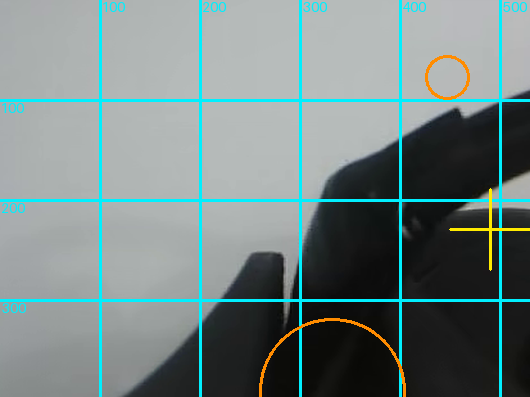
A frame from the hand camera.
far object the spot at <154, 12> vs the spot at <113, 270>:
The spot at <154, 12>
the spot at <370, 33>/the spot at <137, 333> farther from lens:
The spot at <370, 33>
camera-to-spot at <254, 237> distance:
28.0 centimetres
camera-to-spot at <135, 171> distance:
30.9 centimetres
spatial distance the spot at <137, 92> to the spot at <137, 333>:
13.0 centimetres
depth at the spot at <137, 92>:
34.6 centimetres
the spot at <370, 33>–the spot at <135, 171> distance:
13.3 centimetres
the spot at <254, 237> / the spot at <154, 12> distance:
16.3 centimetres
